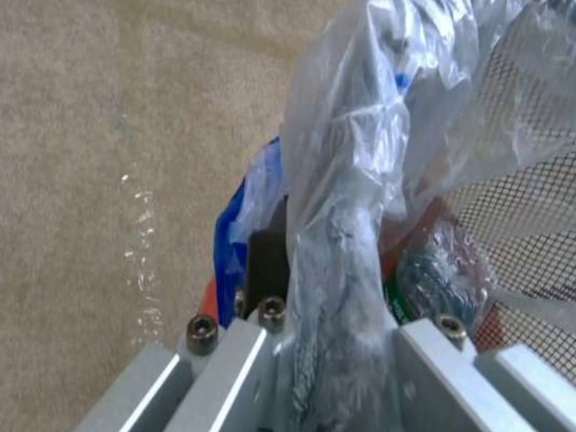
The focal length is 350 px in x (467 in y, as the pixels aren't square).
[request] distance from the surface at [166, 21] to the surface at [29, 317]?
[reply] approx. 45.6 centimetres
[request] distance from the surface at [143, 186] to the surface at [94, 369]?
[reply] approx. 19.7 centimetres
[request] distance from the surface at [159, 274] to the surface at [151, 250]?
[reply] approx. 2.8 centimetres
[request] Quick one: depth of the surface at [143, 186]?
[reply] approx. 49.3 centimetres
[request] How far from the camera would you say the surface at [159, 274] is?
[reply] approx. 45.5 centimetres
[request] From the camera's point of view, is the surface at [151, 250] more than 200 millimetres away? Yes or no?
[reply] yes
